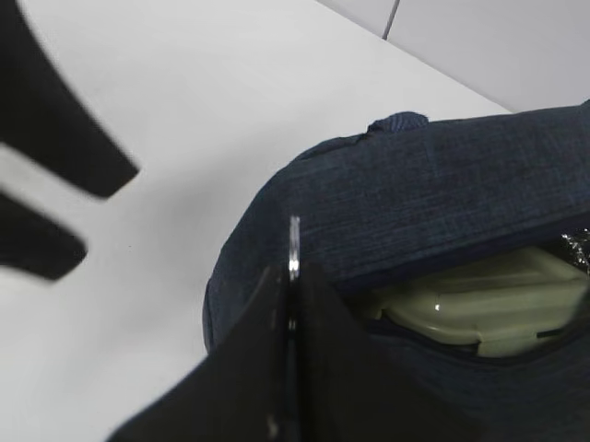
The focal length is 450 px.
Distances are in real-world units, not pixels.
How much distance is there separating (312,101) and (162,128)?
15.9 cm

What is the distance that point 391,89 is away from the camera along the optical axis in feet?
1.69

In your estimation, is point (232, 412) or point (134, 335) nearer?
point (232, 412)

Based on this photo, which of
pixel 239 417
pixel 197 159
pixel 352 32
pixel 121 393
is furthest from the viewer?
pixel 352 32

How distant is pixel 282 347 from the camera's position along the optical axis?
90 millimetres

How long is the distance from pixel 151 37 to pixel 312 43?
0.632ft

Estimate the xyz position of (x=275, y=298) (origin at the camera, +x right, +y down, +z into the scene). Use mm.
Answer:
(-5, 20, 98)

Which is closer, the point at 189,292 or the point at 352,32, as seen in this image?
the point at 189,292

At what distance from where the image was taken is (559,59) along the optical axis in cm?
49.0

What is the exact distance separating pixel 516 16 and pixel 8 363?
0.56 m

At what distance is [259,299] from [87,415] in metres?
0.24

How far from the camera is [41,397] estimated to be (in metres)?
0.28

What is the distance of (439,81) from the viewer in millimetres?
537

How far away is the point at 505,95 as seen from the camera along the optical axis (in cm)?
54.9

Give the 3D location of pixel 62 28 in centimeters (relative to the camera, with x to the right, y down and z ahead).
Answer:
(-27.6, -20.8, 53.7)

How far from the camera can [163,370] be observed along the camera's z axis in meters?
0.30

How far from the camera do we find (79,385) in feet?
0.94

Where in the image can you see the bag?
[442, 197]
